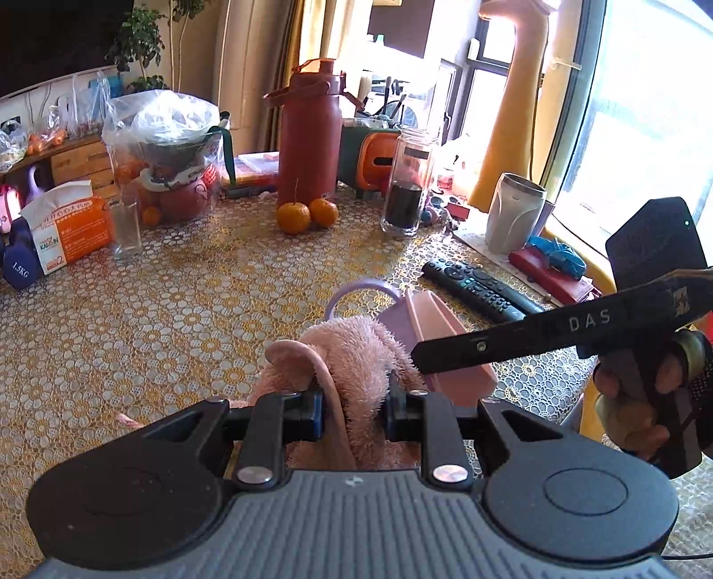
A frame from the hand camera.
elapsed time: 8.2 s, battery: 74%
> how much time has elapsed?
8.2 s have elapsed.
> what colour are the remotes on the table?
black
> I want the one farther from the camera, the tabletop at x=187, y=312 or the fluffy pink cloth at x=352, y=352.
tabletop
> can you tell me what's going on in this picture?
a black gripper is holding a fluffy pink cloth over a table with a patterned cover, while a gloved hand holds another black device on the right and household items sit near a bright window.
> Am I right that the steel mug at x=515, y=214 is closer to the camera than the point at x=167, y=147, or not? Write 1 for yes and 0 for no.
0
